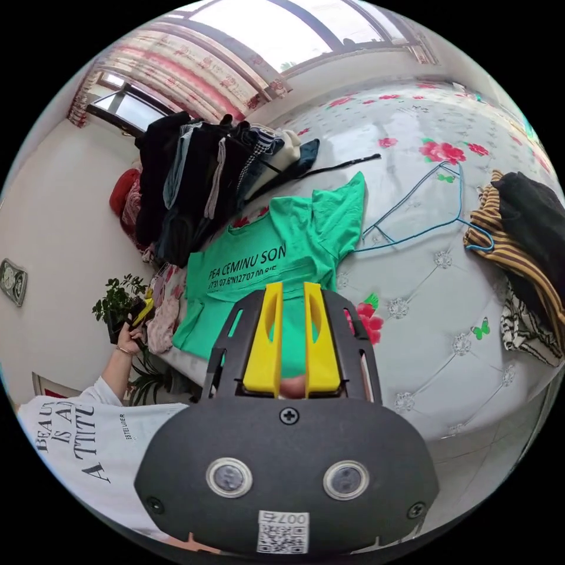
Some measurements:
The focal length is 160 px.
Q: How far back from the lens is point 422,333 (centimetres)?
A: 17.5 cm
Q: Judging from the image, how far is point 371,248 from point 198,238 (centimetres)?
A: 76.7 cm
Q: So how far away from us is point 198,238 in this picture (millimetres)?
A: 736 mm
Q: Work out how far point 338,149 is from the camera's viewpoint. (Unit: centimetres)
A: 43.0 cm
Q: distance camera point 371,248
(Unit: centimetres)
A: 26.5 cm
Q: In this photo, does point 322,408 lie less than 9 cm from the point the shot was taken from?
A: yes
